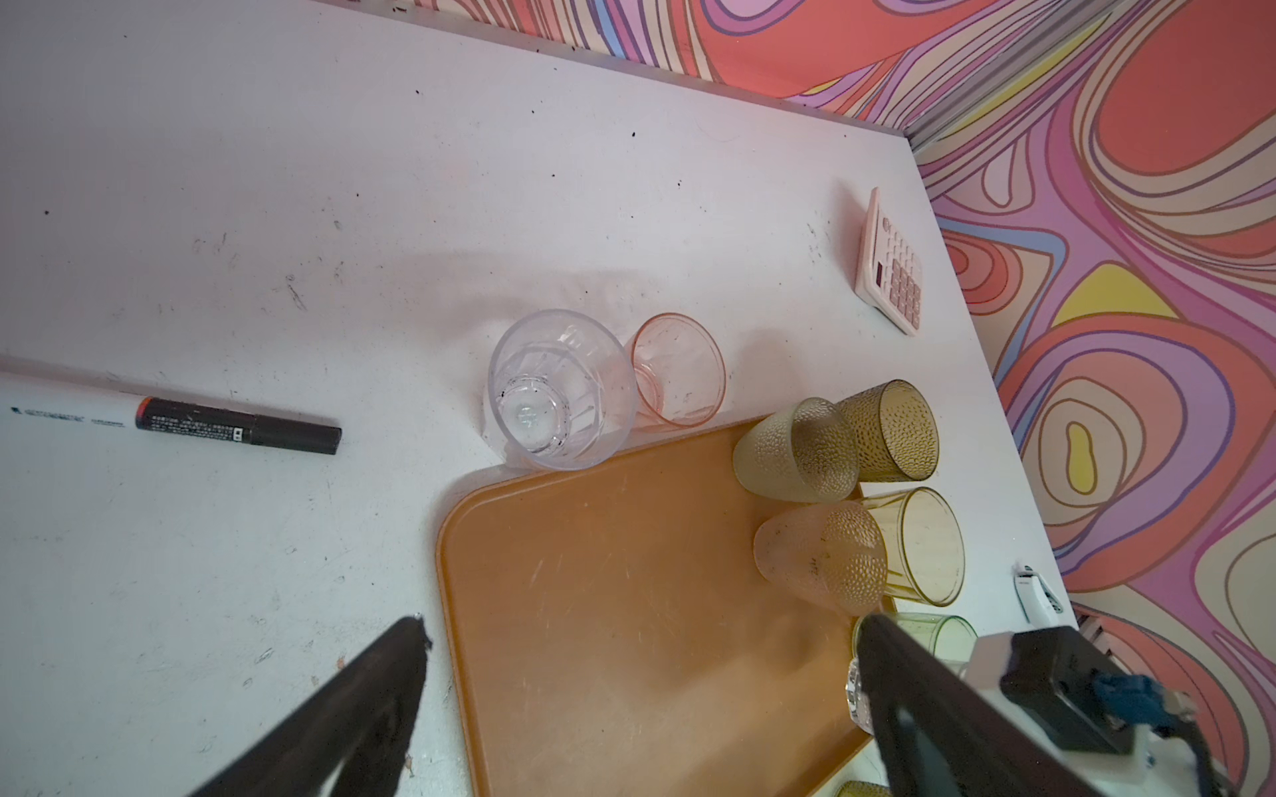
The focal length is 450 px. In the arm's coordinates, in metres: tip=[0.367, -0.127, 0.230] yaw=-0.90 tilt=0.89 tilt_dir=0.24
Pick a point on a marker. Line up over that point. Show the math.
Marker: pixel (207, 417)
Spot straight below the gripper: (474, 586)
Gap right in the image ~ -0.139 m
Gap up in the image ~ 0.079 m
Image right, in the arm's axes = (cos(yaw), sin(yaw)) = (cos(-0.90), sin(-0.90)) = (0.622, -0.783)
Image up, in the arm's axes = (-sin(yaw), cos(yaw)) = (0.783, 0.622)
Move = gap right * image right + gap up * image up = -0.139 * (0.622, -0.783) + 0.079 * (0.783, 0.622) = (-0.025, 0.158) m
Target = tip + move = (0.367, -0.127) + (-0.025, 0.158) = (0.342, 0.031) m
Distance to move = sqrt((-0.025)**2 + 0.158**2) = 0.160 m
Lined up before the move (within 0.02 m)? 0.160 >= 0.02, so no
